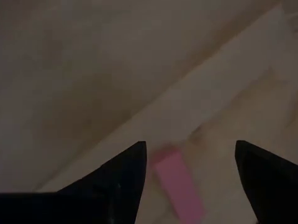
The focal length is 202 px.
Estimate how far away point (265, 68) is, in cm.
21.2
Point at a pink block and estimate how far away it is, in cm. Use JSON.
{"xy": [177, 186], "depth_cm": 20.2}
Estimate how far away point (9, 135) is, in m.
0.14
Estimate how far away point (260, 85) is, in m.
0.21
